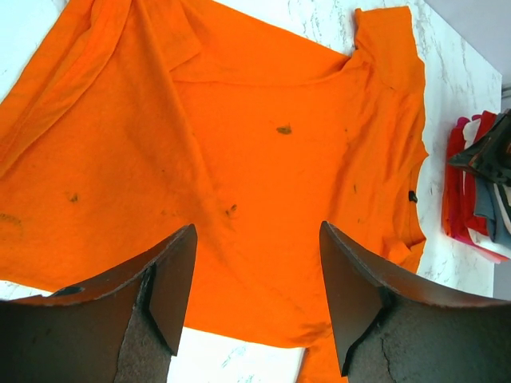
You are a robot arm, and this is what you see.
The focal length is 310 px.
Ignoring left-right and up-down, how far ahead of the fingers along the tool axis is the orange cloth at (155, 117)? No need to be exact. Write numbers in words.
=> one hundred fifty-eight millimetres
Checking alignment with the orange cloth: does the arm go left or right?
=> left
